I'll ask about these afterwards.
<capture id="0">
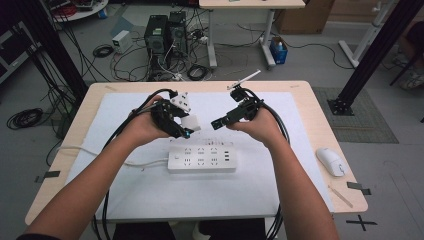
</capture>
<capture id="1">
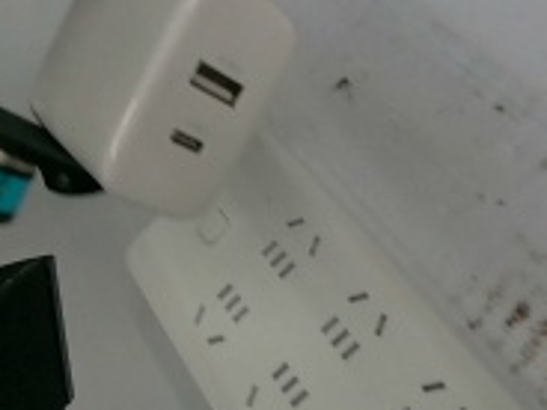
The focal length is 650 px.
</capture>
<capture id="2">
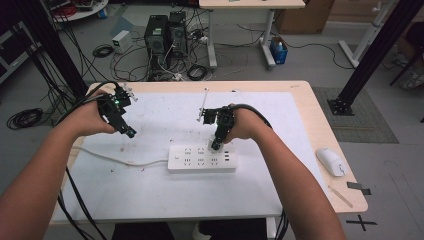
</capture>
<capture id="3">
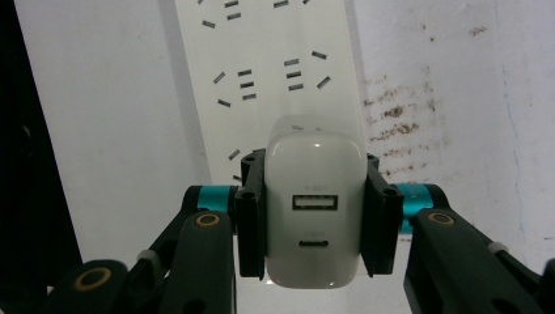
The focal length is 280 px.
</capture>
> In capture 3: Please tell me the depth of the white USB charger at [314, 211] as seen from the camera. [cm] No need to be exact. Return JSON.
{"answer_cm": 9}
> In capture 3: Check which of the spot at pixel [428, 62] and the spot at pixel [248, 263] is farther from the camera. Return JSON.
{"answer": "spot at pixel [428, 62]"}
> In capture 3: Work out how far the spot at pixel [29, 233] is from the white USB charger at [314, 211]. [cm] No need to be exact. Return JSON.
{"answer_cm": 25}
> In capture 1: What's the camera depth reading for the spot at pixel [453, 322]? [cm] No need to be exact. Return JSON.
{"answer_cm": 24}
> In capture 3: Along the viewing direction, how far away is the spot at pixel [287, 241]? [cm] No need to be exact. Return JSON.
{"answer_cm": 9}
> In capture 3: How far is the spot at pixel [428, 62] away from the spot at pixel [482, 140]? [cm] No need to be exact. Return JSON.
{"answer_cm": 5}
